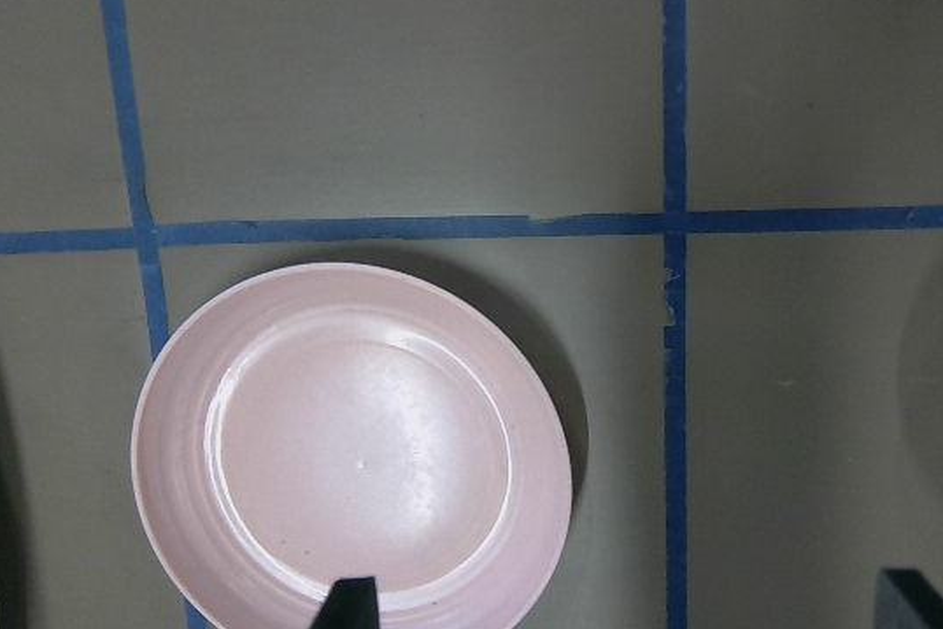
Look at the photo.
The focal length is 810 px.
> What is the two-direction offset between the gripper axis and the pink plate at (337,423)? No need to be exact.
left 12 cm, down 3 cm
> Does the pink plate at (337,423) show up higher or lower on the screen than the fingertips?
higher
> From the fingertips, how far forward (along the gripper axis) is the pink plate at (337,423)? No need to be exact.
23 cm
